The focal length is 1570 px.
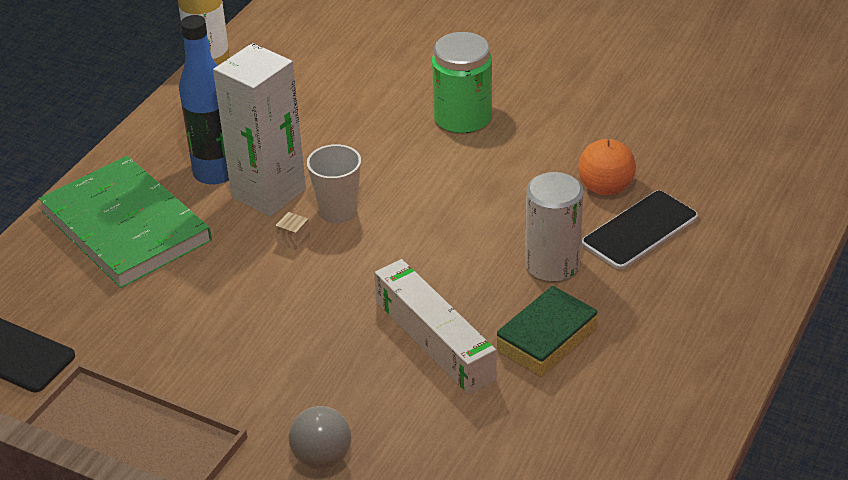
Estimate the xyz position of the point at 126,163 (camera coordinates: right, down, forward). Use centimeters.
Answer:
(-38.8, -10.0, 204.2)

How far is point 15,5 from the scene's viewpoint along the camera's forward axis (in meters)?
4.034

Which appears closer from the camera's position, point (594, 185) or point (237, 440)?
point (237, 440)

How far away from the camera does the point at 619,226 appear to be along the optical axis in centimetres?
193.9

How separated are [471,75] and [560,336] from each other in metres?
0.433

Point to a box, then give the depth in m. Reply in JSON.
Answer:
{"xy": [436, 326], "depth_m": 1.756}

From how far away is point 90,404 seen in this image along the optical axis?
5.727 ft

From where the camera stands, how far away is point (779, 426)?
112.85 inches

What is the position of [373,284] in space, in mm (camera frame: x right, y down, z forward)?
(-61, 54, 1885)

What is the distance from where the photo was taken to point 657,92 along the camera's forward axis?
2.162 meters

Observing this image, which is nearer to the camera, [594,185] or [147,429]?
[147,429]

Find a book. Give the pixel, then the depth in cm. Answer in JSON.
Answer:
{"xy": [125, 220], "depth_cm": 195.5}

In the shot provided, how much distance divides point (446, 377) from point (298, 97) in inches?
22.86

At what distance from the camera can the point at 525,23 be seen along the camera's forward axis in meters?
2.302

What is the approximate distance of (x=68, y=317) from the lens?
1.858 meters

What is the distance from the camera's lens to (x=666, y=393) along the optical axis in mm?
1735

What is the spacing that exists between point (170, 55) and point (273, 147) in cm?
198.4

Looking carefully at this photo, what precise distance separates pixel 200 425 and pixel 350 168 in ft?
1.365

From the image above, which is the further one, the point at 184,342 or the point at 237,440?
the point at 184,342
